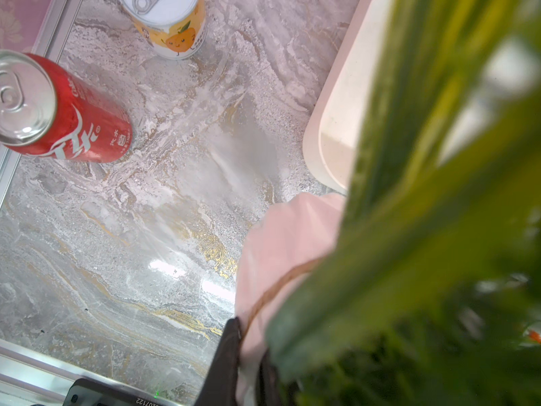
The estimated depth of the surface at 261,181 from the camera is 28 centimeters.
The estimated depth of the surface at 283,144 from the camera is 28 centimeters.
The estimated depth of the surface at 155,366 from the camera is 28 centimeters.
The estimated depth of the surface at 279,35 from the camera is 26 centimeters.
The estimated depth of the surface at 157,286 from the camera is 27 centimeters.
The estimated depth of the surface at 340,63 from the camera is 22 centimeters.
